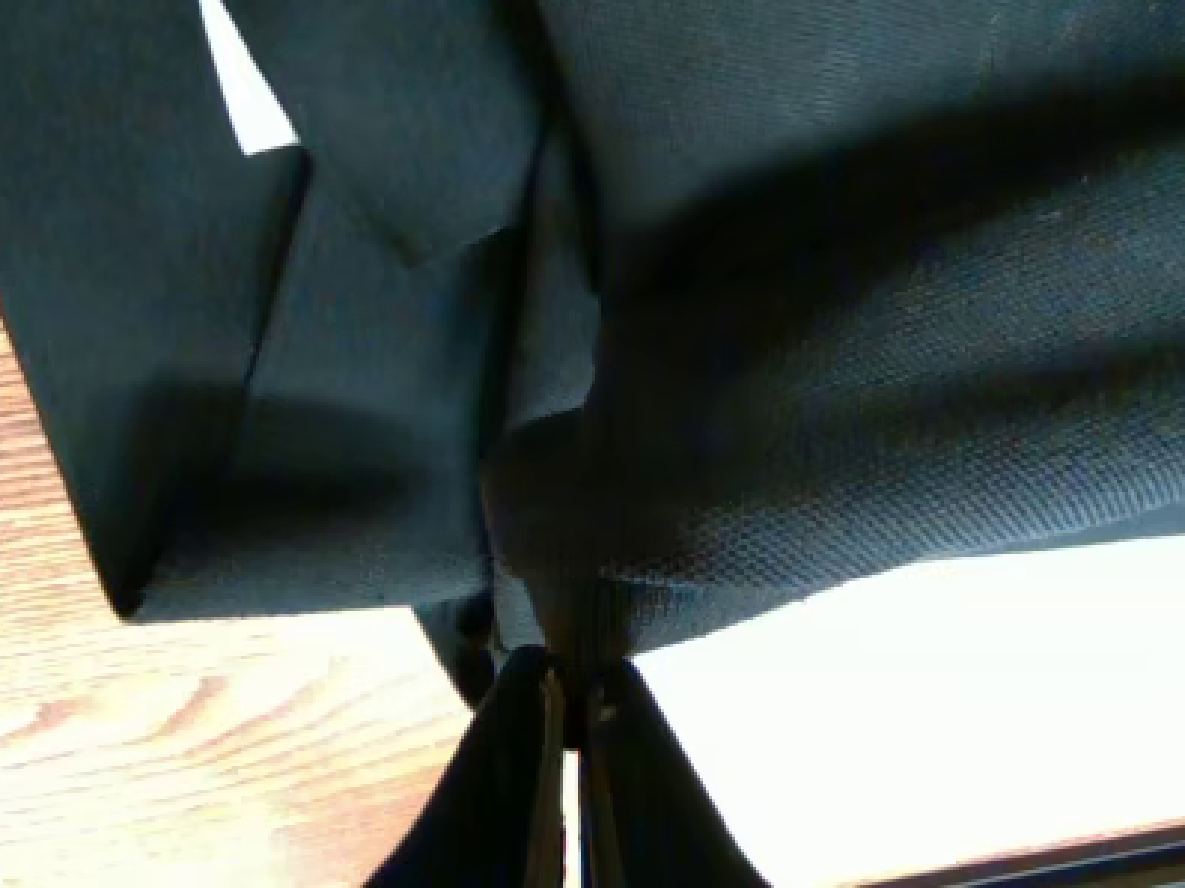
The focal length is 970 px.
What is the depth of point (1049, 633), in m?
0.272
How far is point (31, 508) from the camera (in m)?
0.189
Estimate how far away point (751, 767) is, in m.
0.298
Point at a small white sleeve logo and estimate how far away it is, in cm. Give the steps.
Pixel: (260, 123)
Edge pixels: (200, 5), (271, 146)
Span in pixels = √((271 - 200)² + (146 - 5)²) = 158 px
Real span ≈ 2.1 cm
Distance = focal length × real span / span in pixels = 970 × 2.1 / 158 = 12.9 cm
